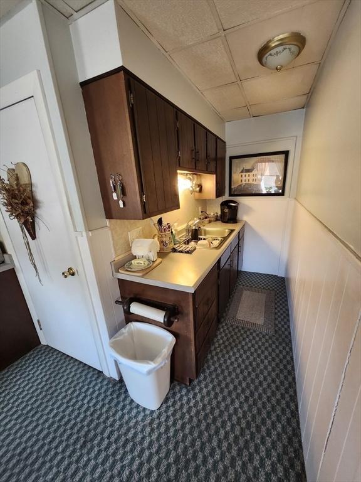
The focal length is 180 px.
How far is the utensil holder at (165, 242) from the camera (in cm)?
178.9
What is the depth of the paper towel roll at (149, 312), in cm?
127.8
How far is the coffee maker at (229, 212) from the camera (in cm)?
286.3
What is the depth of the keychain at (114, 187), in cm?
120.5
